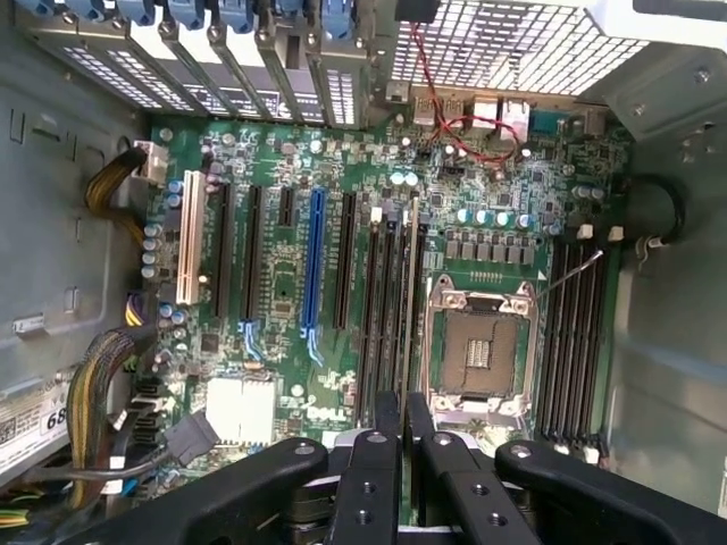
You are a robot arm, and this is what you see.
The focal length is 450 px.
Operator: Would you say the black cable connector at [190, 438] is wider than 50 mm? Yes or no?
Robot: no
